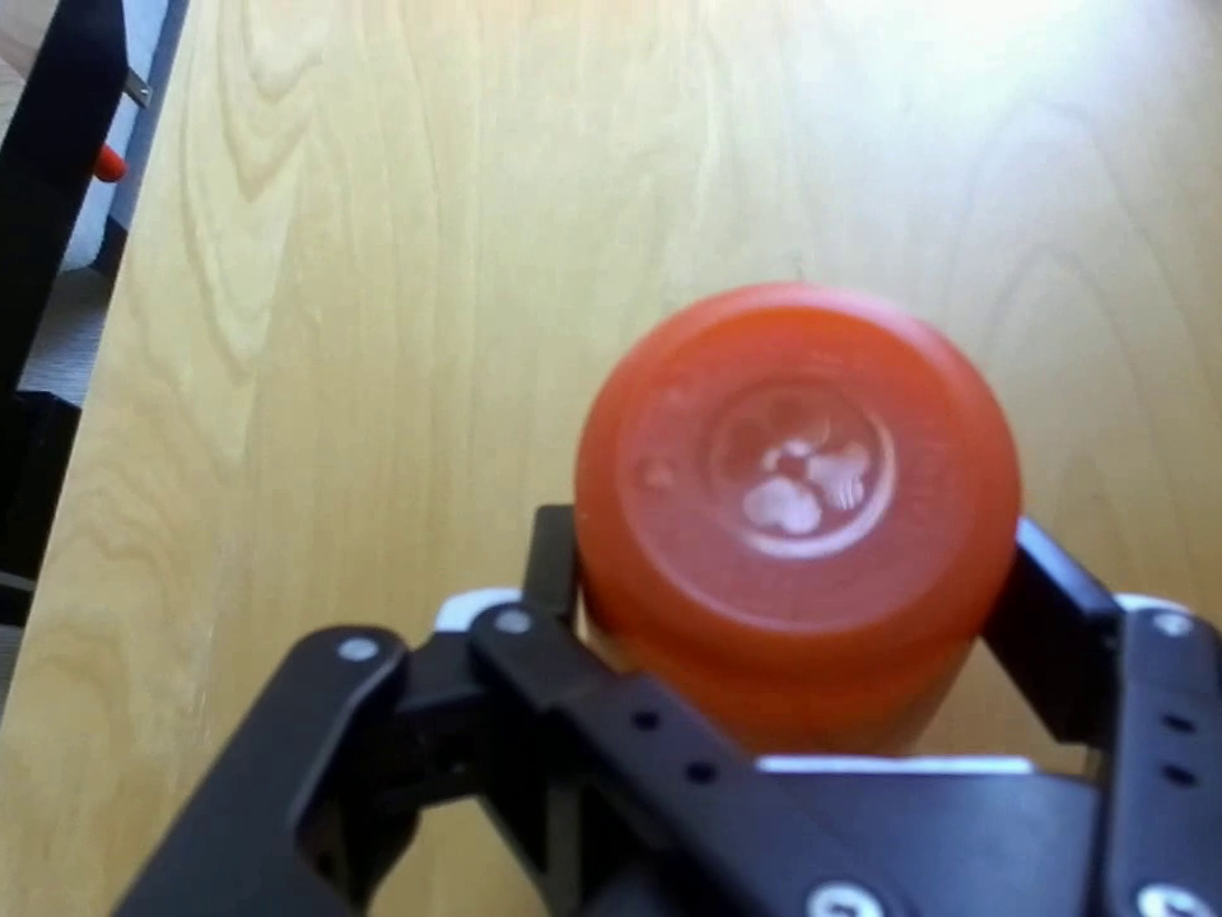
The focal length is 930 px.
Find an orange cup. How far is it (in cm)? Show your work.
Position in the image: (798, 488)
Opposite edges: (592, 408), (987, 615)
Apparent size = √((987 − 592)² + (615 − 408)²) = 446 px
Real size ≈ 6.4 cm
Distance = focal length × real size / apparent size = 930 × 6.4 / 446 = 13.3 cm
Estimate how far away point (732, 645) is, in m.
0.126
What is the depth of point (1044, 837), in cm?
8.7
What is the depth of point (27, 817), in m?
0.265
